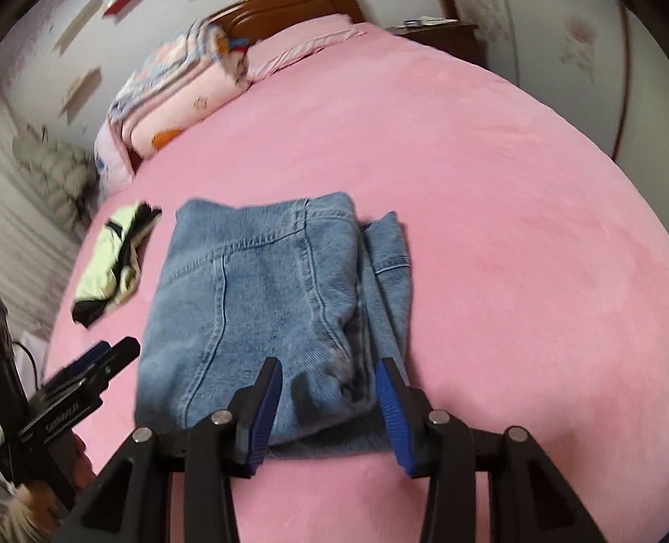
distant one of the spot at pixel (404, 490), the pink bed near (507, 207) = pink bed near (507, 207)
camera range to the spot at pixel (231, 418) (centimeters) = 7.3
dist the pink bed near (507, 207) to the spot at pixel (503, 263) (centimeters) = 7.3
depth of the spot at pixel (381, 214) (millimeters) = 302
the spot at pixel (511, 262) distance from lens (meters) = 0.210
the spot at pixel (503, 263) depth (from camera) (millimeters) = 213
